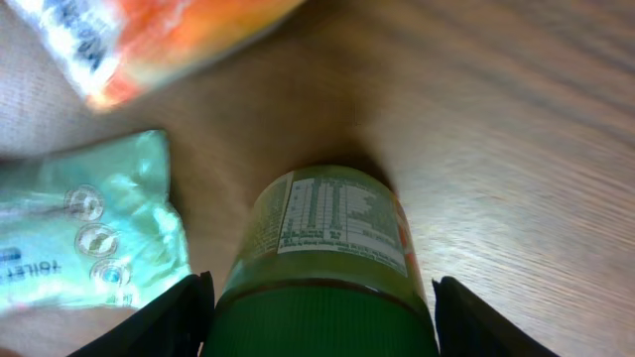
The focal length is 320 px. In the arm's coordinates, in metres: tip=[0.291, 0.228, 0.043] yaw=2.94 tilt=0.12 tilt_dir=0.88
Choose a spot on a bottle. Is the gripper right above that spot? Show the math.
Bottle: pixel (327, 247)
Where the gripper would land: (321, 197)
Offset right in the picture ≈ 0.004 m
Offset up in the picture ≈ 0.020 m, after correcting for the viewing angle (in raw pixels, the point is below the landing spot)
Picture right, in the arm's axes = (cos(yaw), sin(yaw)) = (cos(2.94), sin(2.94)) = (-0.980, 0.200)
Picture up, in the arm's axes = (-sin(yaw), cos(yaw)) = (-0.200, -0.980)
Move = offset right × picture right + offset up × picture up = 0.004 × (-0.980, 0.200) + 0.020 × (-0.200, -0.980) = (-0.008, -0.019) m
Goal = tip + move = (0.291, 0.228) + (-0.008, -0.019) = (0.283, 0.209) m
Length of the move = √((-0.008)² + (-0.019)²) = 0.021 m
Lined up (within 0.02 m)? 0.021 ≥ 0.02, so no
